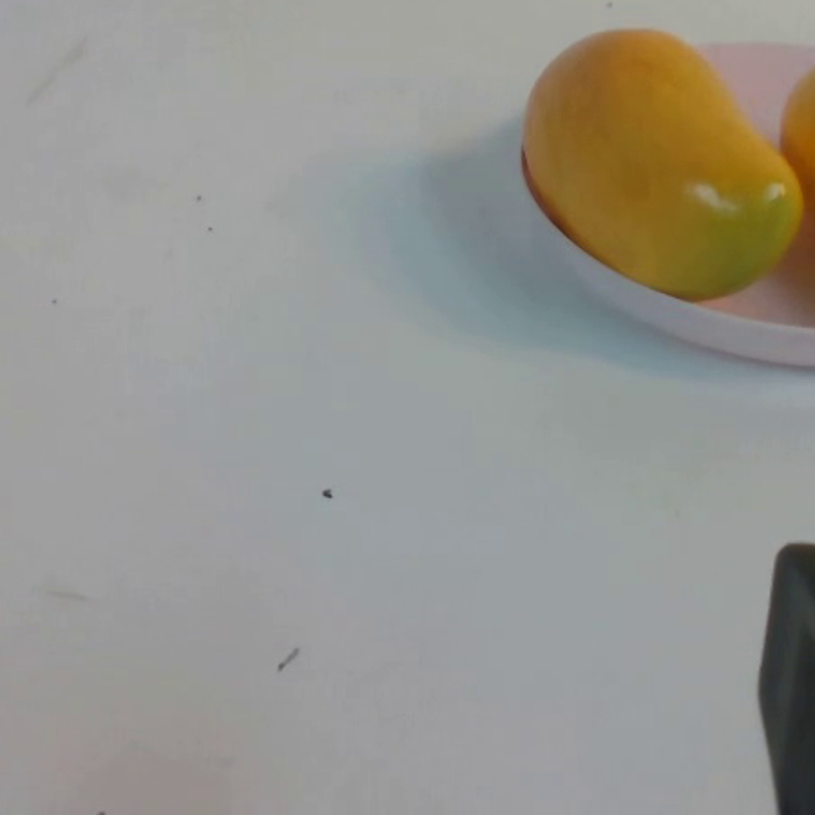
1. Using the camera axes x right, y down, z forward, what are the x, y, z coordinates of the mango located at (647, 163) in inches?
(2.2, -2.5, 11.8)
